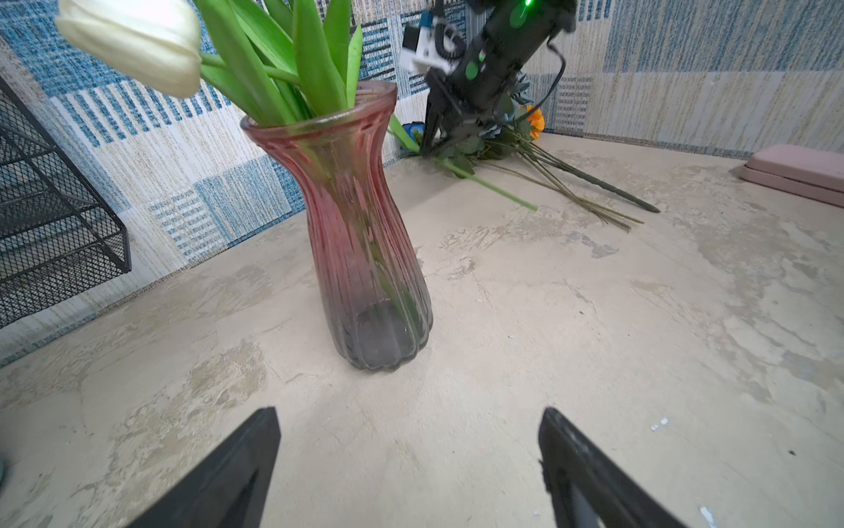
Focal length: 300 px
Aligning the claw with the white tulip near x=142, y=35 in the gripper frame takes 3.4 inches left and 4.1 inches up.
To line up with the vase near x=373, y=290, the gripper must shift left.
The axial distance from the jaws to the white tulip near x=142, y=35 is 2.2 inches.
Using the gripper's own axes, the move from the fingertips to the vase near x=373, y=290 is 0.9 inches left, 1.6 inches down and 5.4 inches forward.
